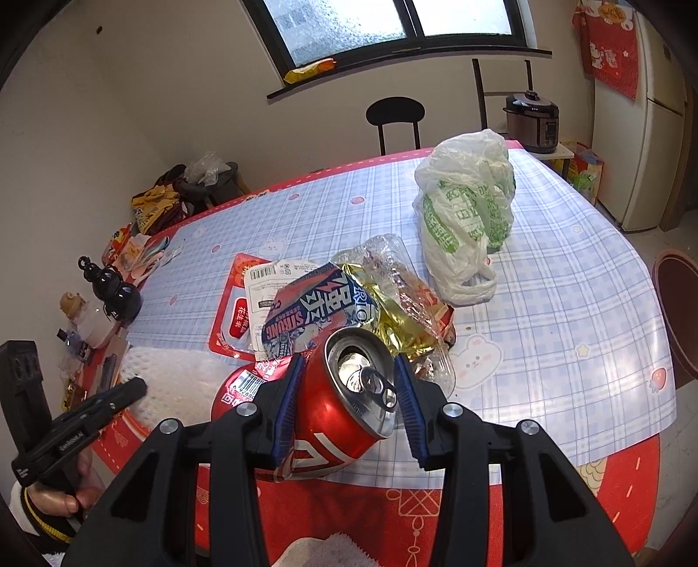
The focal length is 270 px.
(1) If I'm looking through this camera, how far away is pixel column 167, row 139? Tell me briefly.
Solution: The camera is 1.116 meters from pixel column 167, row 139.
(2) Is pixel column 249, row 150 more than 0.97 meters from where the picture was taken?
Solution: Yes
(3) how far is it pixel column 153, row 163 to pixel column 369, row 113
Tell me briefly.
Solution: Approximately 1.241 meters.
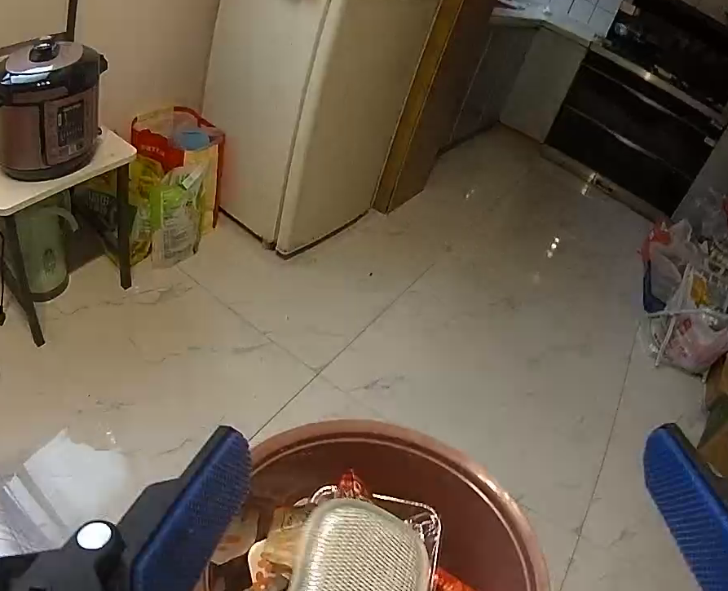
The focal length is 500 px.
(4) If I'm looking through this camera, how far away is pixel column 310, row 259? Tell me briefly.
Solution: The camera is 1.618 meters from pixel column 310, row 259.
(5) Is pixel column 384, row 109 more than 3.4 meters from where the picture was taken?
Solution: No
(6) how far is it pixel column 384, row 109 to pixel column 121, row 18
Tell me briefly.
Solution: Approximately 0.877 meters.
